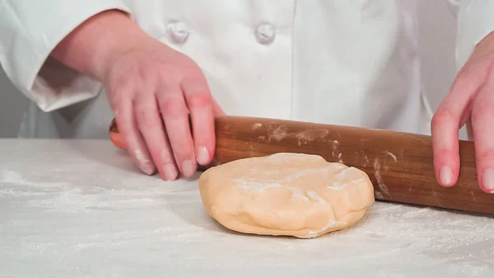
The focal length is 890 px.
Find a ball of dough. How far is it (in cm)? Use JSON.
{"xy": [285, 195], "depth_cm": 65.0}
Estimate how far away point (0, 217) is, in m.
0.673
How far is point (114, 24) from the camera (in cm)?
86.7
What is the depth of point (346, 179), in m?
0.673
